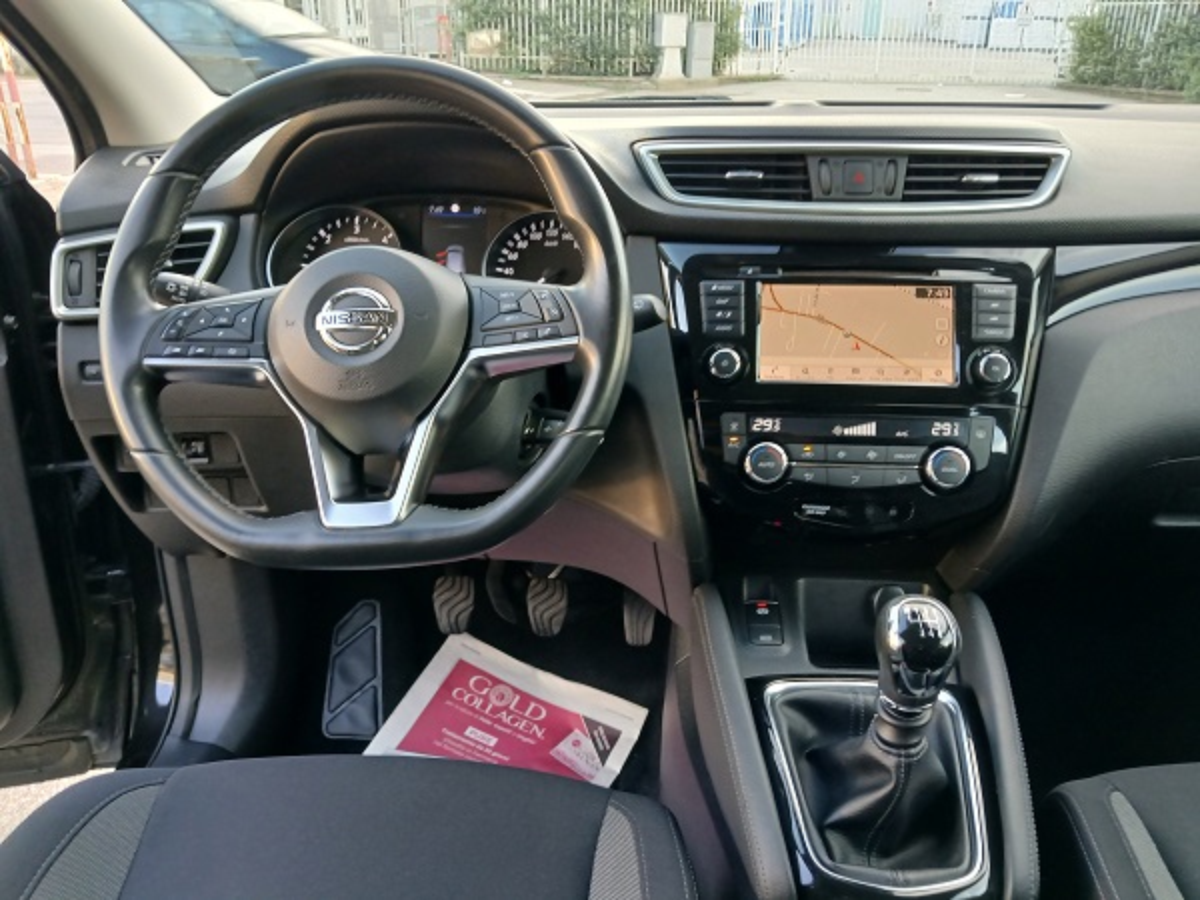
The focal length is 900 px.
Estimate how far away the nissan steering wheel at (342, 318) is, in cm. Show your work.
Opposite edges: (99, 311), (634, 311)
Actual size ≈ 39.5 cm
Size in the image = 634 - 99 = 535 px
Depth = focal length × actual size / size in the image = 900 × 39.5 / 535 = 66.4 cm
